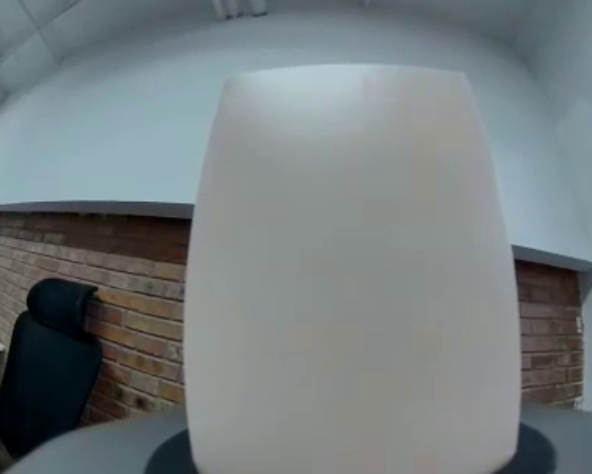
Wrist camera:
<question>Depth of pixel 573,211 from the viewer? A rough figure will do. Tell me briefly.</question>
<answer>That's 503 millimetres.</answer>
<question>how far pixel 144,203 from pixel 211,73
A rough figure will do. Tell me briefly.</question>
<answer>Estimated: 650 millimetres.</answer>
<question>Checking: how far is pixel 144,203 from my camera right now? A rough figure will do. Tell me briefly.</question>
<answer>It's roughly 712 millimetres from the lens.</answer>
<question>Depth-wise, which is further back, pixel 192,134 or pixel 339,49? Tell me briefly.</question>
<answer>That would be pixel 339,49.</answer>
